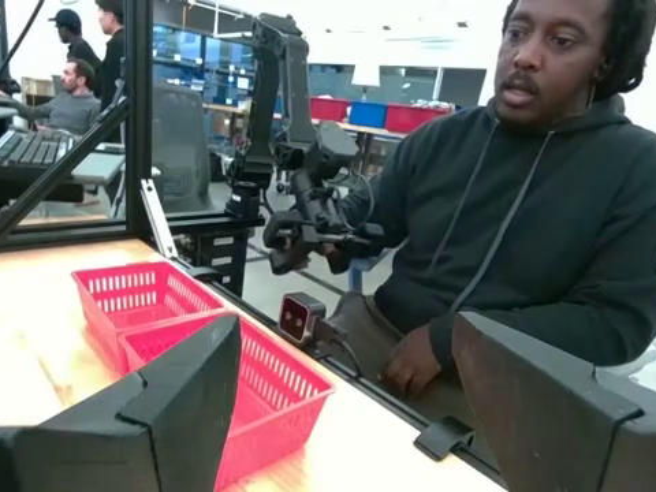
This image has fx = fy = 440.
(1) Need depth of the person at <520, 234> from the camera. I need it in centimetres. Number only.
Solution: 57.8
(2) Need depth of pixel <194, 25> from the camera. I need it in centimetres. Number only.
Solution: 394.9
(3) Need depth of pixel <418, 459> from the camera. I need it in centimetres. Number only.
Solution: 35.6
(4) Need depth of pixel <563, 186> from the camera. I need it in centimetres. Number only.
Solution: 55.9
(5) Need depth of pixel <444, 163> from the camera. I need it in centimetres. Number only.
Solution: 66.4
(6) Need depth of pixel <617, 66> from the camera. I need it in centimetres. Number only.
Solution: 55.2
